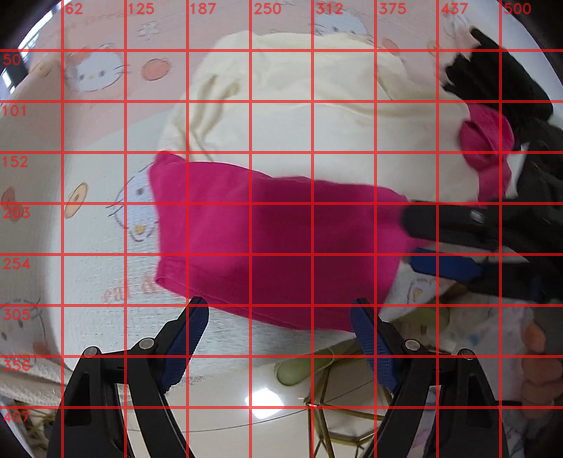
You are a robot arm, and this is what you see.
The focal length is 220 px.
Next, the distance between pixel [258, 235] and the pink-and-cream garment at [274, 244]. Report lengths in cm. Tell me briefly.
Looks like 1.2 centimetres.

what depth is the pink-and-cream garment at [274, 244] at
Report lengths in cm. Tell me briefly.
Roughly 15.0 centimetres.

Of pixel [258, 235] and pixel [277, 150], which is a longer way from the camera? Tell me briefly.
I'd go with pixel [277, 150].

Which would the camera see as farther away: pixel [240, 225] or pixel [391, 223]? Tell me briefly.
Pixel [240, 225] is further.

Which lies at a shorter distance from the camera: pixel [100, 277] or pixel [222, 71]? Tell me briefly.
Going with pixel [100, 277].

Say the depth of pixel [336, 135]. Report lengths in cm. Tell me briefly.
The depth is 21.9 centimetres.

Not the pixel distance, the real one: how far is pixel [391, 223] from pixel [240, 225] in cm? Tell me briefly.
10.5 centimetres or so.

